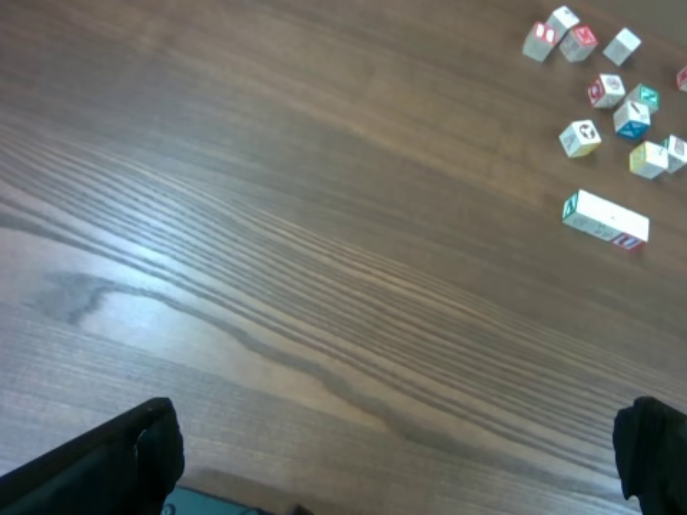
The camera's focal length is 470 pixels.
Input: will need to grip the cube near (597, 216), how wide is it
Tell me briefly.
Output: The true width of the cube near (597, 216) is 40 mm.
Input: How far away does the cube near (597, 216) sit from the point where this was shot? Use a full sentence.
Output: By my estimate, the cube near (597, 216) is 494 mm from the camera.
Input: What would the cube near (597, 216) measure tip to tip? Tell me briefly.
Output: Physically, the cube near (597, 216) is about 97 mm in length.
